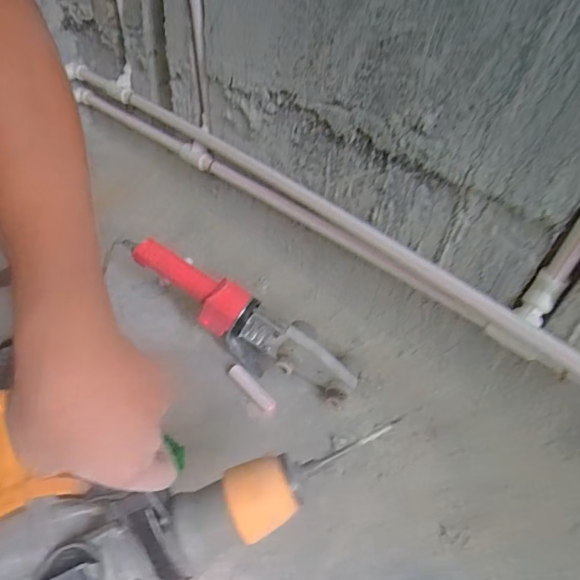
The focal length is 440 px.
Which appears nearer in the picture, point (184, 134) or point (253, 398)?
point (253, 398)

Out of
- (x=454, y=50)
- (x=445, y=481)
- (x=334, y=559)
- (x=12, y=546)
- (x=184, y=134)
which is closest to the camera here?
(x=12, y=546)

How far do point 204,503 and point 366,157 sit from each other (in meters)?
0.407

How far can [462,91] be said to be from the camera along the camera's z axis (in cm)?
41.1

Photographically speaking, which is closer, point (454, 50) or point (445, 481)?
point (454, 50)

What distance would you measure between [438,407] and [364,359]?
4.75 inches

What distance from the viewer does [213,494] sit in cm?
35.2

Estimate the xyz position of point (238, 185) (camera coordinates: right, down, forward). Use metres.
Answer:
(-0.084, -0.170, 0.706)

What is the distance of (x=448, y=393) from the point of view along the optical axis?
0.581 meters

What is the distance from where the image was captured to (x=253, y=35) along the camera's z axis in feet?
1.875

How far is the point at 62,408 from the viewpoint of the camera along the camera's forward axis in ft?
0.781

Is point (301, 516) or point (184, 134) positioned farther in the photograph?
point (184, 134)

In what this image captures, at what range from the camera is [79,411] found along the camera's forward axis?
0.244 metres

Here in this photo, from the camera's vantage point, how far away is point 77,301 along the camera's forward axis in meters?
0.245

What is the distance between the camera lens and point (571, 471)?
0.511 m

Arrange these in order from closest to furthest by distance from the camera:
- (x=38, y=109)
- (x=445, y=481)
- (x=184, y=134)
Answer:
(x=38, y=109), (x=445, y=481), (x=184, y=134)

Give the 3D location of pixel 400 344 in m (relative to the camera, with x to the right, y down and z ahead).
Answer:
(0.158, 0.078, 0.623)

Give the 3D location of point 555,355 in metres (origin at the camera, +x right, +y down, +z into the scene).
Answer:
(0.260, 0.064, 0.426)

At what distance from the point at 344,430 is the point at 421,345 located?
6.20 inches

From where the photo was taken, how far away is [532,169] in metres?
0.398

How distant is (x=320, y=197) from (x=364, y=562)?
43.4 centimetres

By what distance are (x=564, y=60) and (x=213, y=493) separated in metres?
0.448

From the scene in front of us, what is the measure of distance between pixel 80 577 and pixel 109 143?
0.890 meters
